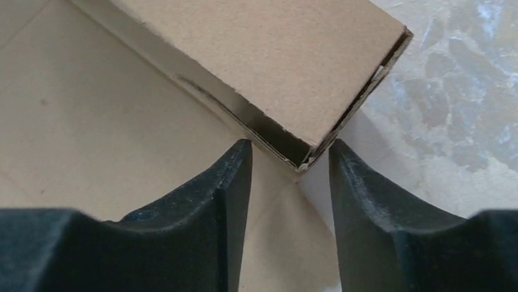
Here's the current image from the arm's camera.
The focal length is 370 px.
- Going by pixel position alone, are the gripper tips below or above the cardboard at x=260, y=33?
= Below.
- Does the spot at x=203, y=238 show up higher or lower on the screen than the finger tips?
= Lower.
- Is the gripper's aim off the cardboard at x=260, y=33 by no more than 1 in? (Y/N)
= N.
